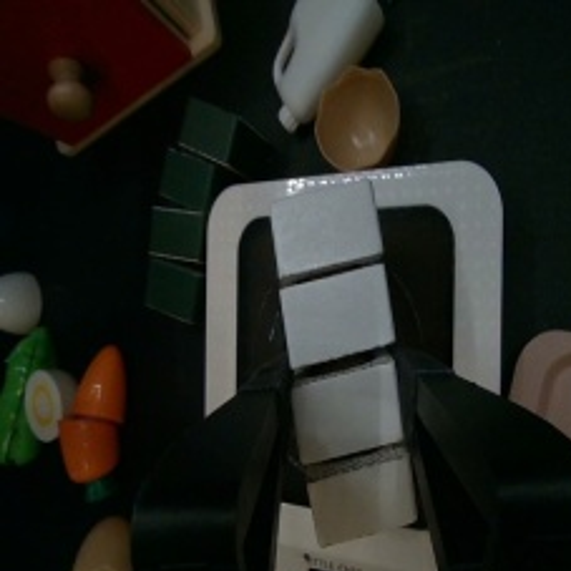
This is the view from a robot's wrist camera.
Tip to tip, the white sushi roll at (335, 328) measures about 3.4 cm.
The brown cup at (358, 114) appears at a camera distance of 21.9 cm.
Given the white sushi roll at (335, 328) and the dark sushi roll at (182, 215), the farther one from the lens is the dark sushi roll.
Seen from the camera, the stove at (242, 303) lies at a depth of 23.1 cm.
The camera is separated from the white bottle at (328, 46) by 21.2 cm.
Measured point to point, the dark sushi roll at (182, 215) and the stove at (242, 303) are 5.9 cm apart.
